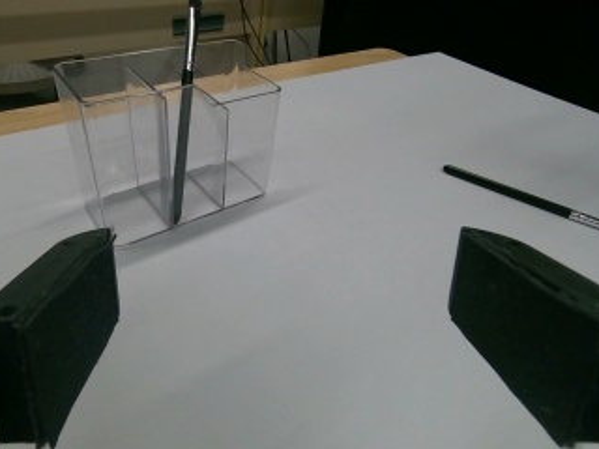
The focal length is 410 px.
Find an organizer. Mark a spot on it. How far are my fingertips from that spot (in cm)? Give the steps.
Where the fingertips would meet: at (276, 251), depth ≈ 11.4 cm
Organizer: at (137, 137), depth ≈ 22.4 cm
Ahead = object depth - fingertip depth = 22.4 - 11.4 = 11.0 cm
Right of the fingertips ≈ -6.7 cm
Down from the fingertips ≈ -5.5 cm
Distance = √(ahead² + right² + down²) = √(11.0² + (-6.7)² + (-5.5)²) = 14.0 cm
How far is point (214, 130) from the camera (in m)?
0.250
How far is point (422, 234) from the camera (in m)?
0.296
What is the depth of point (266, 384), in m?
0.200
